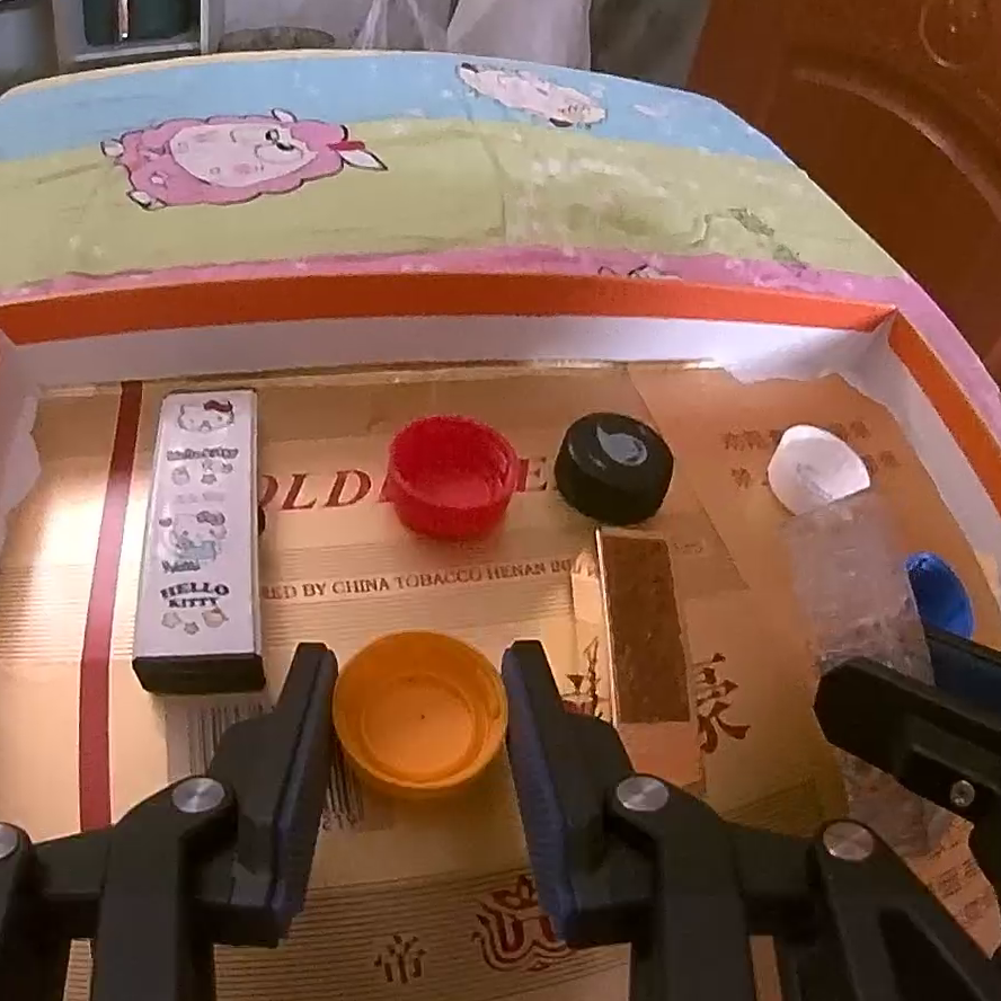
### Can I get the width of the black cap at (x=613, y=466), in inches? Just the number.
1.1

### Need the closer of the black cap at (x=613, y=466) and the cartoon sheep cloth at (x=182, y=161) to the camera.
black cap

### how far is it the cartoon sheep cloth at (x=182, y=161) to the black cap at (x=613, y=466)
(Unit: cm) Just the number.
24.1

